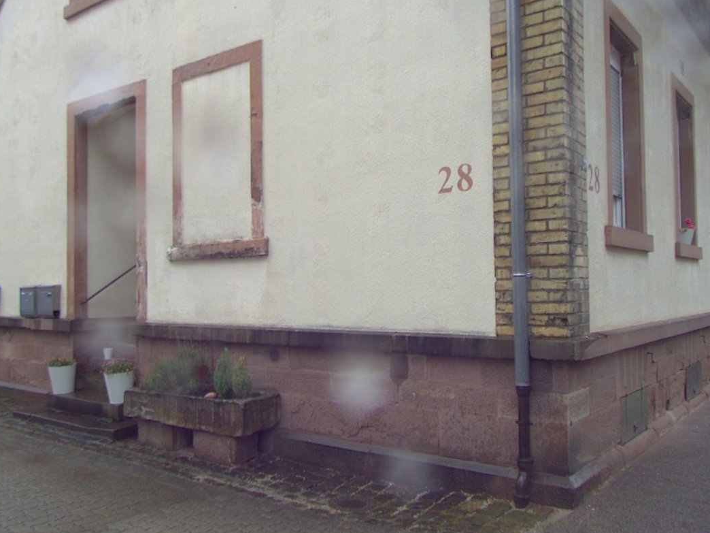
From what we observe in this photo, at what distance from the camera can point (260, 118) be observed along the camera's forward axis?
258 inches

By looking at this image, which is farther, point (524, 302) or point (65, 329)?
point (65, 329)

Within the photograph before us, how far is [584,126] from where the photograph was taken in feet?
17.0

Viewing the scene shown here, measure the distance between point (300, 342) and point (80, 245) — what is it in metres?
3.96

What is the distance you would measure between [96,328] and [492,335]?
18.4ft

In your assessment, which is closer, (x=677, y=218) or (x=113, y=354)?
(x=677, y=218)

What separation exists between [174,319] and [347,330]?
2389mm

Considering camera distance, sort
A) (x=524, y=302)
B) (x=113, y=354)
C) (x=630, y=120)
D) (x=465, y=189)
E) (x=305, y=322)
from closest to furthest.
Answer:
(x=524, y=302) → (x=465, y=189) → (x=305, y=322) → (x=630, y=120) → (x=113, y=354)

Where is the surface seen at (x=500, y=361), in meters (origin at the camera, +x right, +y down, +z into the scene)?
(1.05, 0.68, 5.14)

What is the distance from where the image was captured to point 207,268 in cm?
697

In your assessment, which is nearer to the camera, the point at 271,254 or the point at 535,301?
the point at 535,301

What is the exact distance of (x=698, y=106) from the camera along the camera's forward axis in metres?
9.29

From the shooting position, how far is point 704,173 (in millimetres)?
9604

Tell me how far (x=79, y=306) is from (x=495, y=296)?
5.60 metres

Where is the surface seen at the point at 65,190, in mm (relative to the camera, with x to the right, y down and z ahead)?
(-3817, -969, 8543)

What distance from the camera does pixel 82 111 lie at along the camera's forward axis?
8.34m

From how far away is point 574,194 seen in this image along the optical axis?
4.96 meters

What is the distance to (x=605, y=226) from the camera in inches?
225

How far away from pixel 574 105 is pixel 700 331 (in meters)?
4.94

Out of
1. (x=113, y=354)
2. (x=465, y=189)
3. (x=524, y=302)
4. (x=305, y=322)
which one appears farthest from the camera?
(x=113, y=354)

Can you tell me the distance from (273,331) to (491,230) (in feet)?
7.38

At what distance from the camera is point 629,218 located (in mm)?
6918

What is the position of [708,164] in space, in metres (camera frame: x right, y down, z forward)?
(4.73, -1.33, 9.75)
